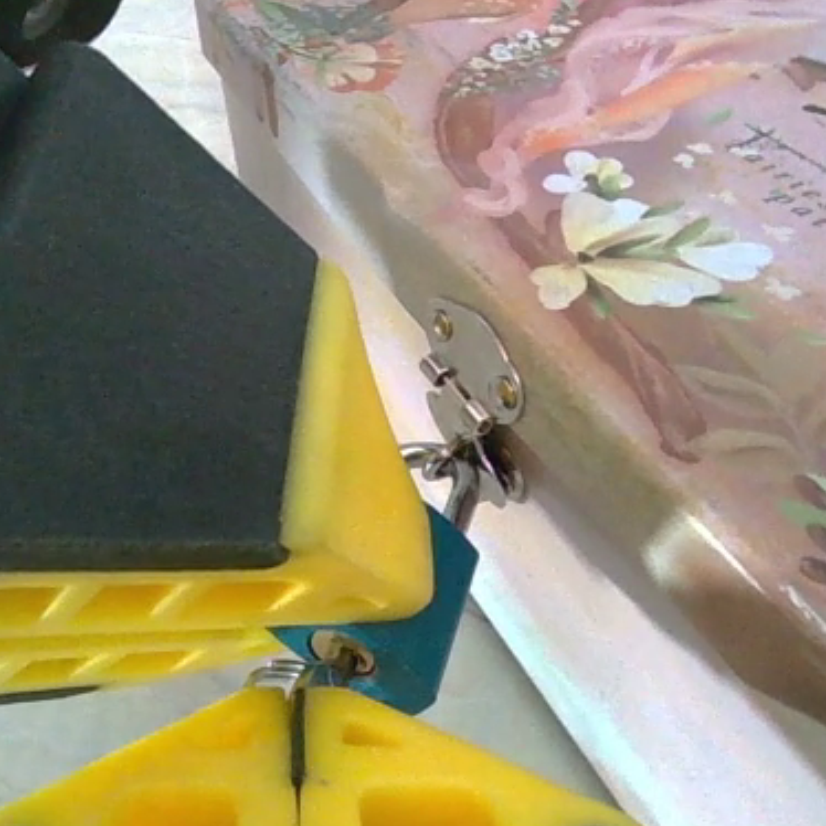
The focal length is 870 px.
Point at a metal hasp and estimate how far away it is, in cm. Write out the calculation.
Position in the image: (480, 396)
Opposite edges: (457, 303), (497, 504)
Apparent size = √((497 - 457)² + (504 - 303)²) = 205 px
True size ≈ 3.1 cm
Distance = focal length × true size / apparent size = 870 × 3.1 / 205 = 13.2 cm
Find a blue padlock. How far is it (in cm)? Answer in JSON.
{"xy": [396, 661], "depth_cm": 9.5}
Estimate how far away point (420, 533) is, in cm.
9.4
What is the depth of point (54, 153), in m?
0.075
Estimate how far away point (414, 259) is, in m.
0.132
